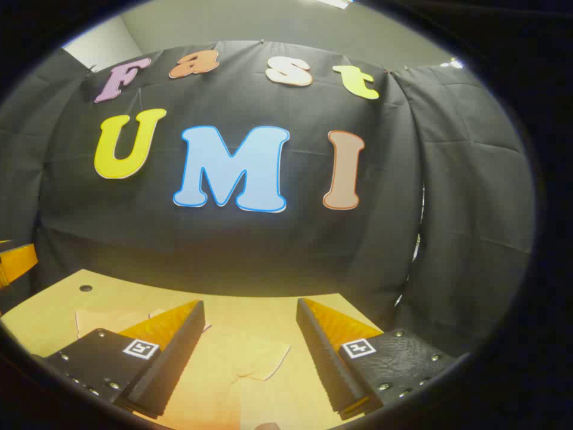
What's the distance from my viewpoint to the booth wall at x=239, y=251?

58.5 cm.

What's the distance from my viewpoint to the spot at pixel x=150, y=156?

48.1 cm.

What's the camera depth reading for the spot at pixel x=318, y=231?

63.9 cm.

